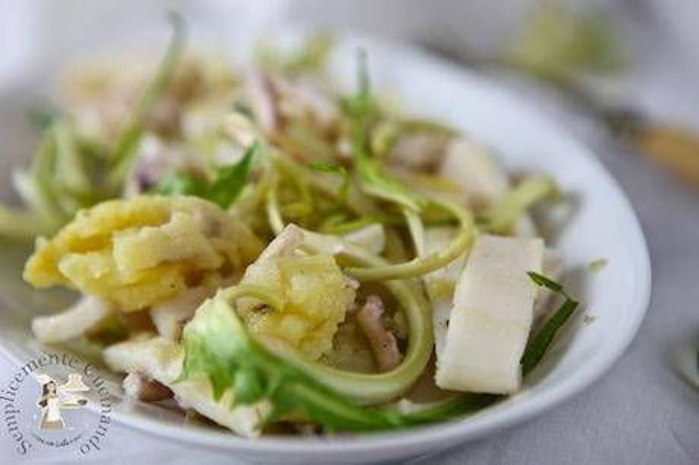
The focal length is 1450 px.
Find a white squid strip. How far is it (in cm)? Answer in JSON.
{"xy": [189, 391], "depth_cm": 30.3}
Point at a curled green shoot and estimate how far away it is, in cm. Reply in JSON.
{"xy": [146, 105], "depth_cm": 43.1}
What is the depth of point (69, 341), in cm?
34.7
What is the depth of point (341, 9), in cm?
57.7
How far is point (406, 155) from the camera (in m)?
0.405
